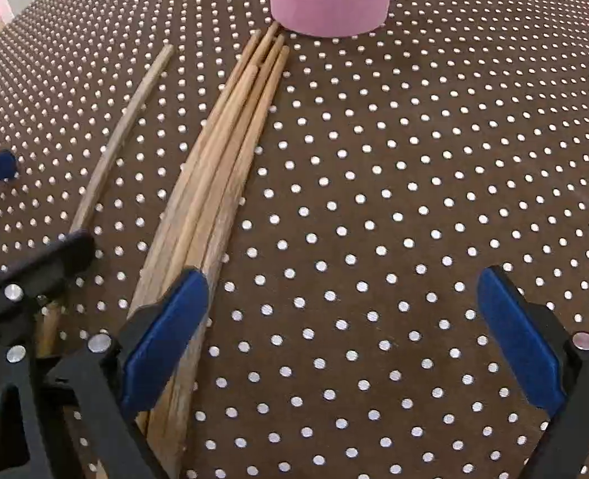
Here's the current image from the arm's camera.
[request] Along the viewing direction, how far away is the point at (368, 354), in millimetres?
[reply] 116
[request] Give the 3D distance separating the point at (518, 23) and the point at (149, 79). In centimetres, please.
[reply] 26.4
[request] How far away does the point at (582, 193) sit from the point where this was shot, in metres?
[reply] 0.129
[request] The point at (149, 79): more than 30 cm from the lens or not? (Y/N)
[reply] N
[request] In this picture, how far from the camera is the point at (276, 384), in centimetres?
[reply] 11.5
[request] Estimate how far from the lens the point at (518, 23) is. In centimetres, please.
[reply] 17.9
